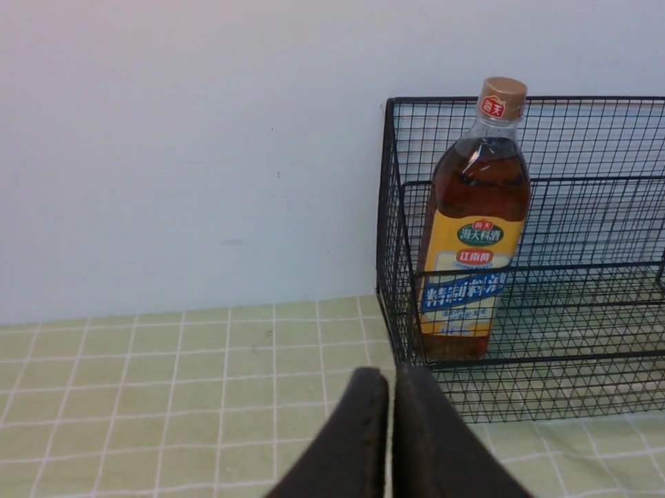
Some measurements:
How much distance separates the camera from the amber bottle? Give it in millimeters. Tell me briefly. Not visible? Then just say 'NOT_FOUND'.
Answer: The camera sees the amber bottle at a depth of 494 mm.
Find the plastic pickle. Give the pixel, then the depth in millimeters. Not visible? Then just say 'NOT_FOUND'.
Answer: NOT_FOUND
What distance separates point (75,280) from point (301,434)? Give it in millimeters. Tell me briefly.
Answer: The 3D distance between point (75,280) and point (301,434) comes to 287 mm.
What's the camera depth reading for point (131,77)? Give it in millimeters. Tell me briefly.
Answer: Point (131,77) is at a depth of 551 mm.
